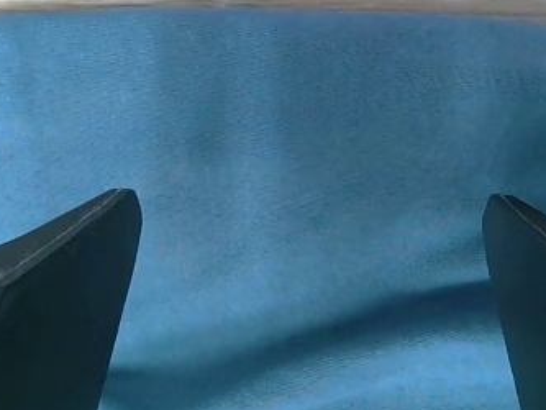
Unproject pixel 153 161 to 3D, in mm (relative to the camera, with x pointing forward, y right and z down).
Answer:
(185, -34, -13)

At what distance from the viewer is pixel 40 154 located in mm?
195

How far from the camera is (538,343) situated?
11.4 centimetres

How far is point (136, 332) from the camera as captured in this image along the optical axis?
0.21 m

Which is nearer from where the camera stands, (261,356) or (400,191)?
(400,191)

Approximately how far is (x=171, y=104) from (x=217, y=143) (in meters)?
0.02

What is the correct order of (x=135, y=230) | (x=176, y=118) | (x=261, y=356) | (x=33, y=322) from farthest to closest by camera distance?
(x=261, y=356) → (x=176, y=118) → (x=135, y=230) → (x=33, y=322)

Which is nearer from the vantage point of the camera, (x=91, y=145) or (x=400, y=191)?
(x=400, y=191)

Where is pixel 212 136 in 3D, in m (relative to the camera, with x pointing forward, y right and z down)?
(0.177, -0.016, -0.019)

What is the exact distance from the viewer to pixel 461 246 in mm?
171

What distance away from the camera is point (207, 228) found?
189 millimetres

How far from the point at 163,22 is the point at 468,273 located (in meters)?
0.11

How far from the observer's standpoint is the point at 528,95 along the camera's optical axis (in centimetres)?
14.8

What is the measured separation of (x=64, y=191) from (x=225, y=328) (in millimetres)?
64

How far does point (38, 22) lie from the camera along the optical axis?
17.8cm

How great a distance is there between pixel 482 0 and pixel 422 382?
109mm

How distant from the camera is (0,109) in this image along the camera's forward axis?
192 mm

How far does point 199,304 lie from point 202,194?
3.7 cm

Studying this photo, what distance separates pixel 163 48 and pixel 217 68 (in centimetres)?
1.6

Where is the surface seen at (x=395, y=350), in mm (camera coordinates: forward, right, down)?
(185, 35, 41)

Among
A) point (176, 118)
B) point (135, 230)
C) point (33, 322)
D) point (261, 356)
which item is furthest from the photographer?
point (261, 356)

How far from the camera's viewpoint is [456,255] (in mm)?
172
